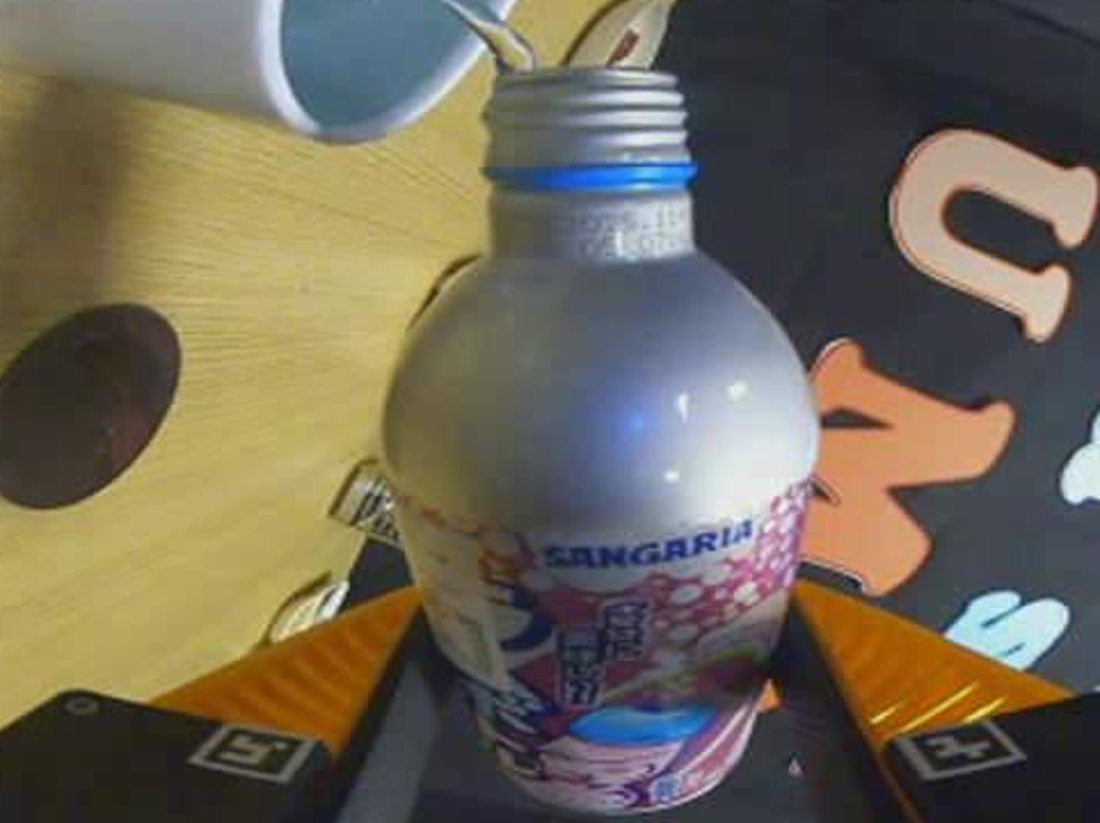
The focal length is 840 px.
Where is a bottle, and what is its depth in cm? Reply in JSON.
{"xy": [604, 428], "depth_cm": 8.7}
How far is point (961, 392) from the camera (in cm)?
94.2
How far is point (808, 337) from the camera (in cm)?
94.2
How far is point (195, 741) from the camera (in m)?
0.066
